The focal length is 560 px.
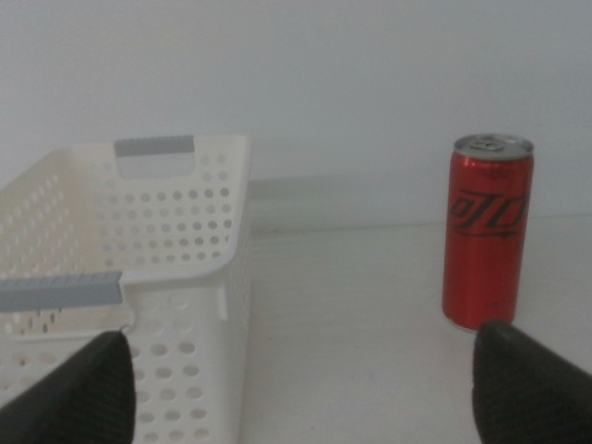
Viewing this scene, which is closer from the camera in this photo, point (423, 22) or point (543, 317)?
point (543, 317)

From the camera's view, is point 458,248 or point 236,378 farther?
point 458,248

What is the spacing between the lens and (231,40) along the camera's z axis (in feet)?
1.837

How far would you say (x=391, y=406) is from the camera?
377mm

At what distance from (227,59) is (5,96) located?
0.227m

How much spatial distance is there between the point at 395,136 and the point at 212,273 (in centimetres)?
38.0

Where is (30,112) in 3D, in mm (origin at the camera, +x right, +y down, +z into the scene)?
(-272, -112, 574)

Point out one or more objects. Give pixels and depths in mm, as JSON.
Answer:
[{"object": "red can", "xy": [489, 232], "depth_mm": 395}, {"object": "basket", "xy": [188, 228], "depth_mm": 538}]

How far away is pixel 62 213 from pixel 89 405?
432 mm

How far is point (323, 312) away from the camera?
489 mm

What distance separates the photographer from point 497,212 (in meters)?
0.387

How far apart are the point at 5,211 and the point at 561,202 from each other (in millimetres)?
563

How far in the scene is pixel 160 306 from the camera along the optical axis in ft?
0.932

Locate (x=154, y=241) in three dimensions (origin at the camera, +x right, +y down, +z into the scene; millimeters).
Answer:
(-137, 19, 542)

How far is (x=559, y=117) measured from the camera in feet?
1.962

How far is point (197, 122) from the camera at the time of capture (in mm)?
593

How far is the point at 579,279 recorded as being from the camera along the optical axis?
19.99 inches

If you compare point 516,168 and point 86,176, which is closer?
point 516,168
